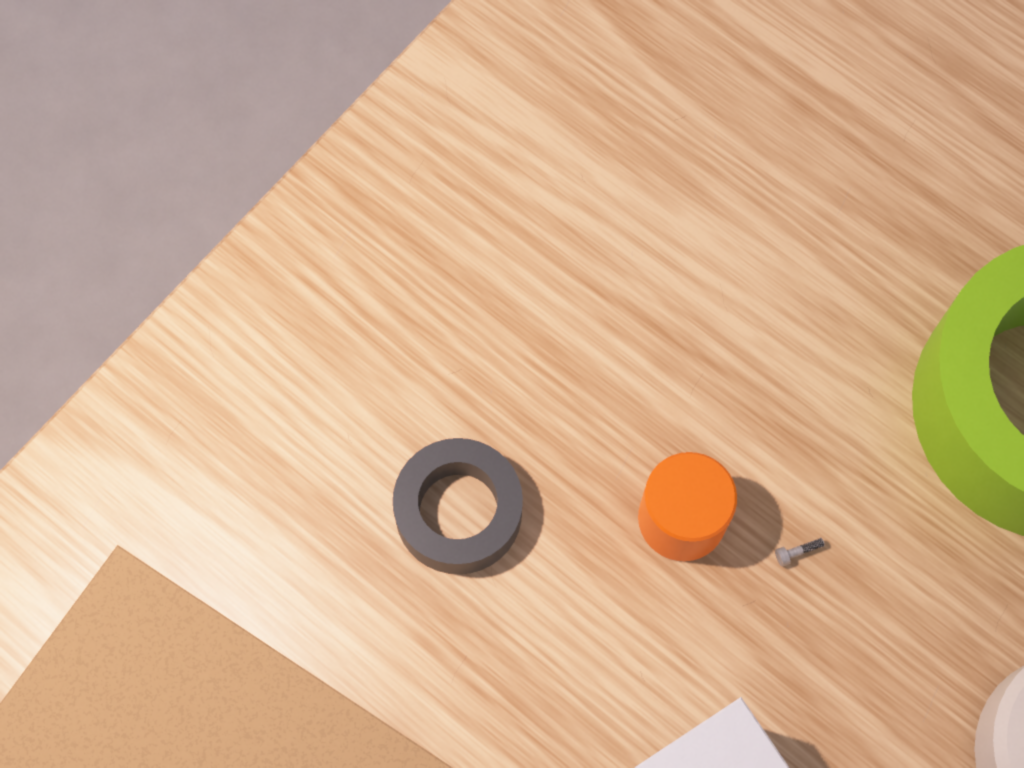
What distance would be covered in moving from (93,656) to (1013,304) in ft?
1.271

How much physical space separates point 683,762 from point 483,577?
0.121 m

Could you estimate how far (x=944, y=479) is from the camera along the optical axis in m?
0.712

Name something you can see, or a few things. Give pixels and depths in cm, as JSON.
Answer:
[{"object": "bolt", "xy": [797, 551], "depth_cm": 70.0}]

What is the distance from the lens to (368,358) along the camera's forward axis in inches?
28.81

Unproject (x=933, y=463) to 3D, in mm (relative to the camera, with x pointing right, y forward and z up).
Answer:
(175, 715, -33)

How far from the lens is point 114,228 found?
1.654 m

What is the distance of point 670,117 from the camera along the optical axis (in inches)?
30.30

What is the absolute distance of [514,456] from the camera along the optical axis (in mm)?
718

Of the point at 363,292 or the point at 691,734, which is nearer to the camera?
the point at 691,734

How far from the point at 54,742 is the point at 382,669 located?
0.129m

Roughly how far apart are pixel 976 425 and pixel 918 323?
0.078 meters

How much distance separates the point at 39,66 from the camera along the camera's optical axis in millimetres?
1710

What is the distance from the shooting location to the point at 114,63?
1712mm

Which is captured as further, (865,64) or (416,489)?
(865,64)

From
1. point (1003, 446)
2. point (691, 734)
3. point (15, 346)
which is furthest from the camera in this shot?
point (15, 346)

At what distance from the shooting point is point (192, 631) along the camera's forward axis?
2.183 feet

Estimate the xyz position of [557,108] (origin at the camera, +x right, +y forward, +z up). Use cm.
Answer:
(2.0, 77.1, 12.3)
